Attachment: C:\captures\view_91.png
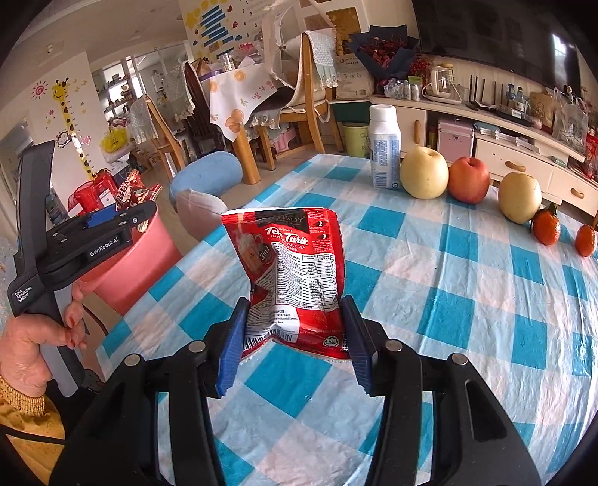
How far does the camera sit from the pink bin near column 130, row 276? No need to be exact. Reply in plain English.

The range from the camera to the pink bin near column 130, row 276 is 11 inches.

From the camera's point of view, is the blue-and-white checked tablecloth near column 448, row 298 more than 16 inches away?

no

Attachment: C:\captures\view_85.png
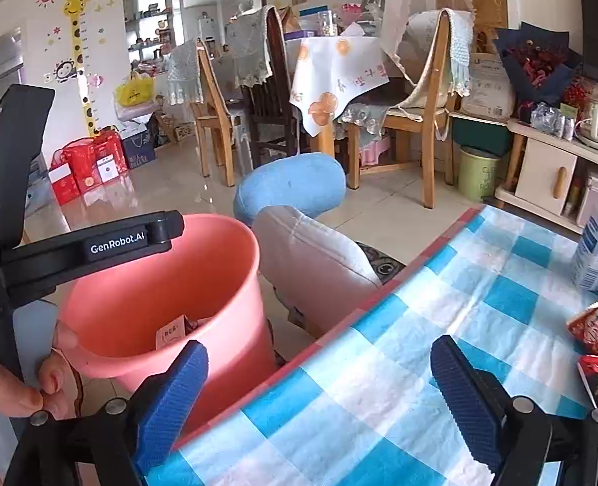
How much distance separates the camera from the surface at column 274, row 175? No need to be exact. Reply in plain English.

The distance from the camera to the surface at column 274, row 175 comes out to 23 inches.

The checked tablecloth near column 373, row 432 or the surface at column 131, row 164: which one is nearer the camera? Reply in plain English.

The checked tablecloth near column 373, row 432 and the surface at column 131, row 164 differ in depth, and the closer of them is the checked tablecloth near column 373, row 432.

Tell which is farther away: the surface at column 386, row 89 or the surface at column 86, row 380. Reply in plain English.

Depth comparison of the surface at column 386, row 89 and the surface at column 86, row 380: the farther is the surface at column 386, row 89.

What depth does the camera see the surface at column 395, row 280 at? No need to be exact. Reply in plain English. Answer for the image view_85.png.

The surface at column 395, row 280 appears at a camera distance of 12 inches.

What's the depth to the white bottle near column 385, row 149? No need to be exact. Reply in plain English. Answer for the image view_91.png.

The estimated depth of the white bottle near column 385, row 149 from the camera is 12 inches.

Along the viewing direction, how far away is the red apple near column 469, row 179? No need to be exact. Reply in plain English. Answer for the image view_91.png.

The camera is separated from the red apple near column 469, row 179 by 10 inches.

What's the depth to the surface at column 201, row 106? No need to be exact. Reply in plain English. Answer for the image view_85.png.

The surface at column 201, row 106 sits 67 inches from the camera.

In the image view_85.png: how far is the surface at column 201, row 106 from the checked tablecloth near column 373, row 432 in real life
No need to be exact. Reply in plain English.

The vector from the checked tablecloth near column 373, row 432 to the surface at column 201, row 106 has a length of 76 inches.

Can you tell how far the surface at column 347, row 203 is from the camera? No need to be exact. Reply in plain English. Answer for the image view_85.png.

The range from the camera to the surface at column 347, row 203 is 57 inches.

